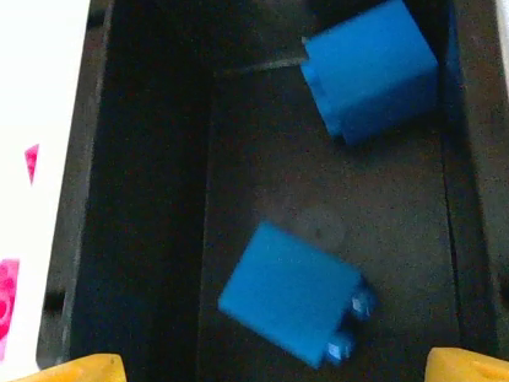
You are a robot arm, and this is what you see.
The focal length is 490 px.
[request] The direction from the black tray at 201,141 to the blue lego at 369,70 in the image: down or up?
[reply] Up.
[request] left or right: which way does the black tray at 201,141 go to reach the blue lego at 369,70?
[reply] Right.
